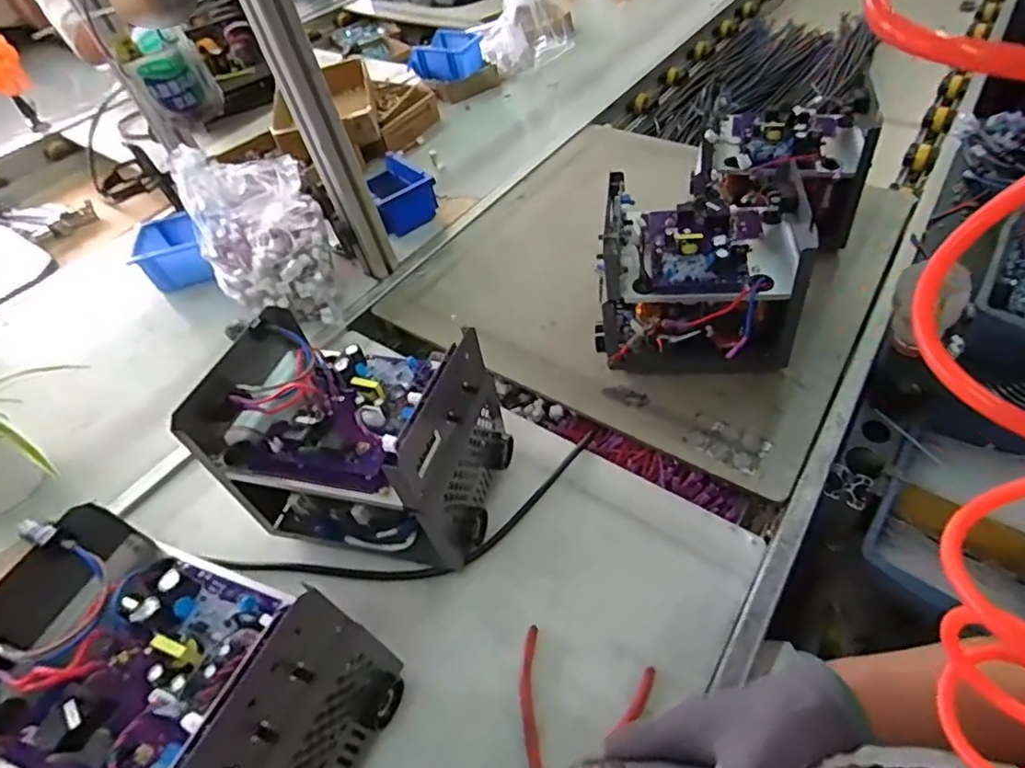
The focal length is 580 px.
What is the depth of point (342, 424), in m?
0.487
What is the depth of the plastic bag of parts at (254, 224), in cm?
78.3
